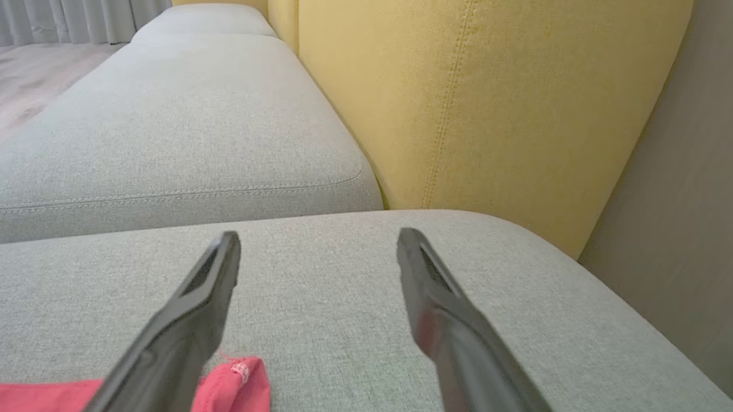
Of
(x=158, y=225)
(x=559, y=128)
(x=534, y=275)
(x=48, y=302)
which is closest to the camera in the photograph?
(x=48, y=302)

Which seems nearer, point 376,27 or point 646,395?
point 646,395

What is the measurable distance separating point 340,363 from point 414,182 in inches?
13.21

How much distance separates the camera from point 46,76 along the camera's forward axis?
198.1 cm

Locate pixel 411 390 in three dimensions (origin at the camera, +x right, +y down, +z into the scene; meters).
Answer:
(0.024, 0.098, 0.210)

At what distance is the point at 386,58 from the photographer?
0.555 m

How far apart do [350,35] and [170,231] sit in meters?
0.543

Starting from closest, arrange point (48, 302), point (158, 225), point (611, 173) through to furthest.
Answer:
point (48, 302) → point (158, 225) → point (611, 173)

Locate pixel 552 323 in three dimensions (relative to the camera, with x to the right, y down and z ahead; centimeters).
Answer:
(12.4, 8.0, 27.9)

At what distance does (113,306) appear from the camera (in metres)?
0.227

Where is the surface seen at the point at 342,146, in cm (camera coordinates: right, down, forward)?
(-3.6, -8.8, 57.3)

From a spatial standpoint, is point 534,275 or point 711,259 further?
point 711,259

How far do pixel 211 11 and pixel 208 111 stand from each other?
1.586 meters

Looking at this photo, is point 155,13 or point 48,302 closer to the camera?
point 48,302

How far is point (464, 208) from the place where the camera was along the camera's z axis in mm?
511

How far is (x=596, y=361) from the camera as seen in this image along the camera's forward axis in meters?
0.255

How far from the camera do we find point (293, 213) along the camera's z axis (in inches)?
18.78

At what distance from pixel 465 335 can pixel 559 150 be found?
1.566ft

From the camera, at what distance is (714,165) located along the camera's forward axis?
48.1 centimetres

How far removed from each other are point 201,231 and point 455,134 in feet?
0.993

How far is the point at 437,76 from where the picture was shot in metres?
0.450

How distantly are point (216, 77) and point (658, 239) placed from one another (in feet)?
2.502

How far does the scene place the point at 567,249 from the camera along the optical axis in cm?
61.9
